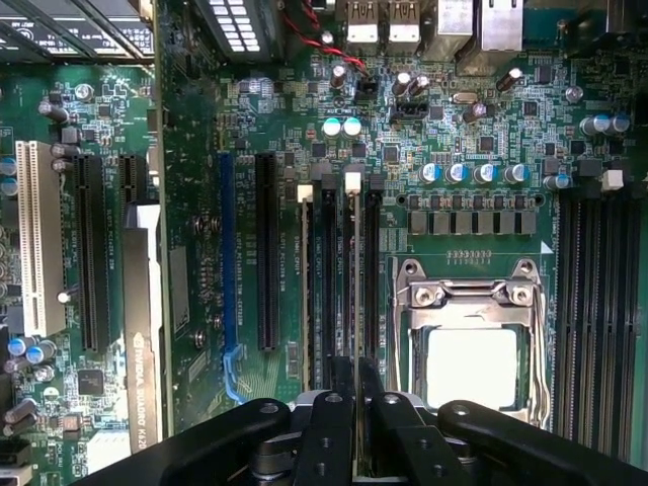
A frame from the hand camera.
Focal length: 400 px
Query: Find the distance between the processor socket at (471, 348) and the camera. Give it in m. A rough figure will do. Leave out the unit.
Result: 0.19
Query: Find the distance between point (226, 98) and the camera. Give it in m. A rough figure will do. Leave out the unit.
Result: 0.19
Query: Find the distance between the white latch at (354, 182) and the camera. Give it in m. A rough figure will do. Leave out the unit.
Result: 0.17
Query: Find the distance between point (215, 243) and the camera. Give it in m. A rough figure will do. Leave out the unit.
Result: 0.17
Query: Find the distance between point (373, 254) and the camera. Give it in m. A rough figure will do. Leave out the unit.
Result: 0.19
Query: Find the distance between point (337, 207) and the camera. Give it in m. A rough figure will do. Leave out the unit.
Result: 0.18
